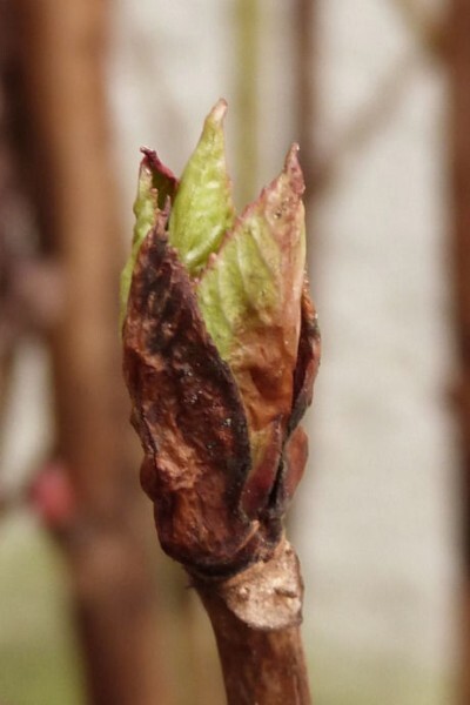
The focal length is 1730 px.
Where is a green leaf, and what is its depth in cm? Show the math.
Position in the image: (261, 299)
Opposite edges: (254, 454), (294, 146)
Apparent size = √((294 - 254)² + (454 - 146)²) = 311 px
True size ≈ 1.3 cm
Distance from the camera = focal length × true size / apparent size = 1730 × 1.3 / 311 = 7.2 cm
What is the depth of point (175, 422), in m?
0.072
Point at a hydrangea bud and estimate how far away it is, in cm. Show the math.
Position in the image: (220, 354)
Opposite edges: (216, 103), (223, 572)
Apparent size = √((223 - 216)² + (572 - 103)²) = 469 px
True size ≈ 2.0 cm
Distance from the camera = focal length × true size / apparent size = 1730 × 2.0 / 469 = 7.4 cm
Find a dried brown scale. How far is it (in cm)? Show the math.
Position in the image: (205, 425)
Opposite edges: (162, 214), (243, 566)
Apparent size = √((243 - 162)² + (566 - 214)²) = 361 px
True size ≈ 1.5 cm
Distance from the camera = focal length × true size / apparent size = 1730 × 1.5 / 361 = 7.2 cm
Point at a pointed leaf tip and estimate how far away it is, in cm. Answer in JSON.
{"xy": [202, 197], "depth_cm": 7.4}
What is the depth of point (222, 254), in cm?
7.3
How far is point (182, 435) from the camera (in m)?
0.073
